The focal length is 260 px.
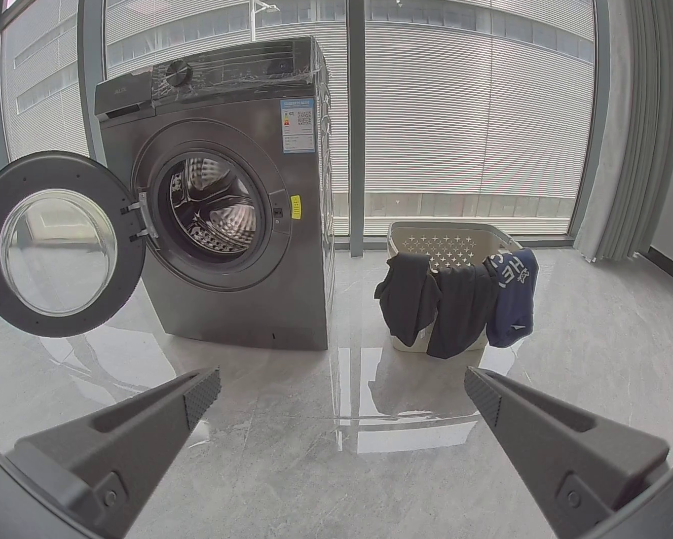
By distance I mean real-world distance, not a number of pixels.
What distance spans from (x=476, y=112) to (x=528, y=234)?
0.857 meters

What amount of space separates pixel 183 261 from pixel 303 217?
382 mm

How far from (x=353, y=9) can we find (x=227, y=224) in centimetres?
101.5

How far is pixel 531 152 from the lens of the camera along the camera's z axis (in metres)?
1.174

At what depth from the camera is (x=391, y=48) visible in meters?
0.947

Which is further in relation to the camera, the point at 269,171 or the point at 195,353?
the point at 195,353

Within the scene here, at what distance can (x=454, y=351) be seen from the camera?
0.691 m

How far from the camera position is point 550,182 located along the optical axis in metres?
1.260

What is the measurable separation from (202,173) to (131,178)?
309 mm

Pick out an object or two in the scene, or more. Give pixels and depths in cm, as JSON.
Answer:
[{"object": "basket", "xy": [446, 238], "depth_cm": 84.5}]

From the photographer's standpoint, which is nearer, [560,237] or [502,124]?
[502,124]

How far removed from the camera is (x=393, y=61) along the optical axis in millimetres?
979

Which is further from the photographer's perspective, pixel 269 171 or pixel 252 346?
pixel 252 346

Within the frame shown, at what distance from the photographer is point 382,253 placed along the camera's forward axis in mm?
1391

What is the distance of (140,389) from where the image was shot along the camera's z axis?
26.11 inches

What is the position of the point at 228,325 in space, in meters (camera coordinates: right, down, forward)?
(-0.335, 0.180, 0.786)

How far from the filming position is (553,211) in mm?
1361

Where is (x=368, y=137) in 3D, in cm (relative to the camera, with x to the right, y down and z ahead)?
(15.7, -64.6, 118.3)
